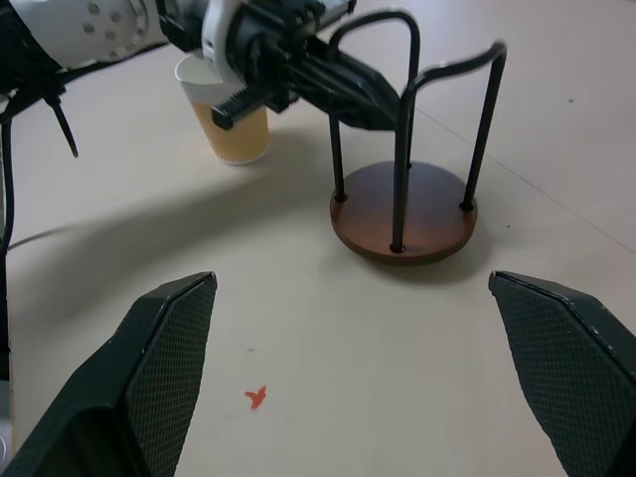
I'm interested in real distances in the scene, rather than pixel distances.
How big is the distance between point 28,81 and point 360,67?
0.704 feet

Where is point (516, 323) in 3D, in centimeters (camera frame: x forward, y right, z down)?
(9.2, 4.8, 2.0)

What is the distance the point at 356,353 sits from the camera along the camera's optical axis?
0.764ft

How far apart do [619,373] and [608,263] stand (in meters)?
0.244

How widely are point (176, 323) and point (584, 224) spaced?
30.2 centimetres

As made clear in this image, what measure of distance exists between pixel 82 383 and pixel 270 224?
255 mm

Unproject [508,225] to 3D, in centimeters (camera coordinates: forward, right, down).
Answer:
(28.2, 14.1, -1.0)

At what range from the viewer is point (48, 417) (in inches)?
2.22

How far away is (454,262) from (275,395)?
0.146 metres

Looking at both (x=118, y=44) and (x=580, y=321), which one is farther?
(x=118, y=44)

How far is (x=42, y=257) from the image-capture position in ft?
1.039

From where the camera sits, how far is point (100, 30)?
244 millimetres

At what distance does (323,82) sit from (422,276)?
13.9 centimetres

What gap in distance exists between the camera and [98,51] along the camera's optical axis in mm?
253

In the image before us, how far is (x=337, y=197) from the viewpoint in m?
0.309

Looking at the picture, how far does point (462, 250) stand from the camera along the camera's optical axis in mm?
274

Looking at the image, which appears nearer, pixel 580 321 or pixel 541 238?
pixel 580 321

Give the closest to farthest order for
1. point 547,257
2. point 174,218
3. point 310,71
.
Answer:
1. point 310,71
2. point 547,257
3. point 174,218

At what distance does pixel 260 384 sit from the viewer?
8.90 inches

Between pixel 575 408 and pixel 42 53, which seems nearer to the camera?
pixel 575 408

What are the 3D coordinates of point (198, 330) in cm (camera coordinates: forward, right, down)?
(8.8, -2.6, 2.1)

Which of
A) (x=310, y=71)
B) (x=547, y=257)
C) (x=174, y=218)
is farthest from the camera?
(x=174, y=218)

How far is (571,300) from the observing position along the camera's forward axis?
75 mm
